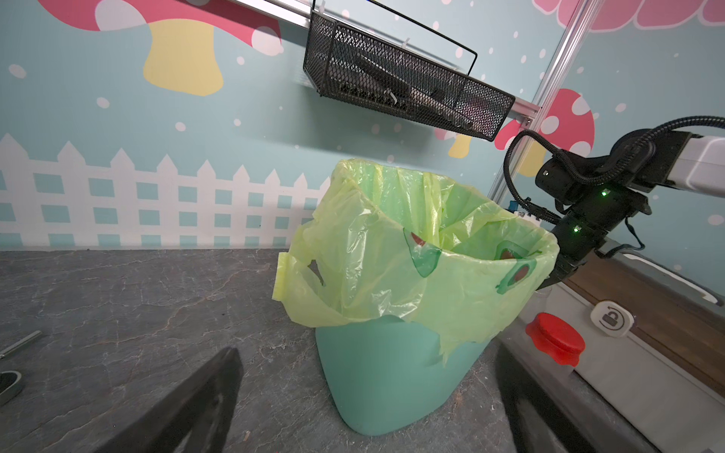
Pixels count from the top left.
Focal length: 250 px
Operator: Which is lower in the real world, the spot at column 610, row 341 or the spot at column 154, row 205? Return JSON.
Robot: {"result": "spot at column 154, row 205"}
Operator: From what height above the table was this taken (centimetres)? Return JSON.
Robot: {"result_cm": 33.7}
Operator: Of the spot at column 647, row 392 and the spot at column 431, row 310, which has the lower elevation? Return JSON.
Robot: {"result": "spot at column 647, row 392"}
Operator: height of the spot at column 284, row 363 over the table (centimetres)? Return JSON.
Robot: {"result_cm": 0.0}
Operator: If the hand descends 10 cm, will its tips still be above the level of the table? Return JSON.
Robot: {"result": true}
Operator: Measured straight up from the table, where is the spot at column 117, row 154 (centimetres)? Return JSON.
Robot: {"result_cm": 14.4}
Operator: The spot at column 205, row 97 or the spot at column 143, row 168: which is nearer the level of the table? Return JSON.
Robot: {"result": "spot at column 143, row 168"}
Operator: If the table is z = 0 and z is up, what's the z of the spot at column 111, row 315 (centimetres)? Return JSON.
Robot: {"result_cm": 0.0}
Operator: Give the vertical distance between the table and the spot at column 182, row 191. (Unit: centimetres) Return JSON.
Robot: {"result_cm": 9.1}
